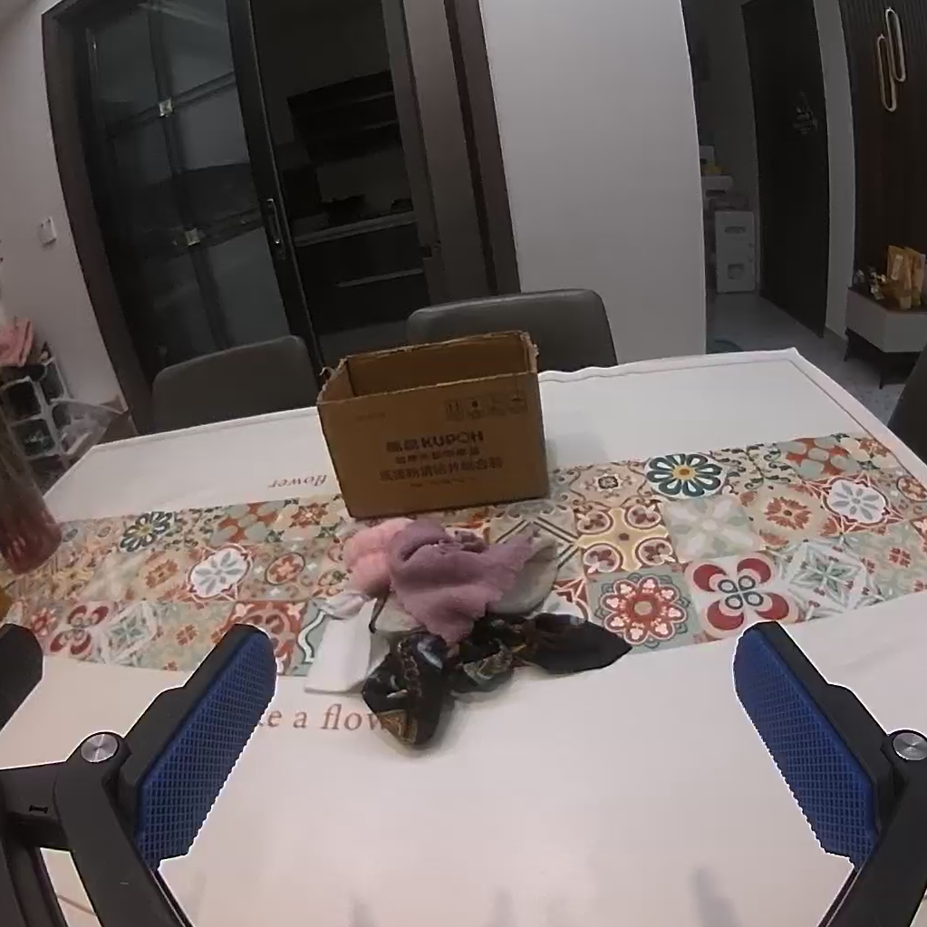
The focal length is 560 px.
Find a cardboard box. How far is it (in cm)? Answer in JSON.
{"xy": [439, 426], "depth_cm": 56.8}
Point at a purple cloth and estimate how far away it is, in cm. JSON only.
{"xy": [449, 582], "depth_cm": 44.9}
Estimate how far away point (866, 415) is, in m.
0.677
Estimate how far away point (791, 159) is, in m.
2.672
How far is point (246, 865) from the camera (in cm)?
29.0
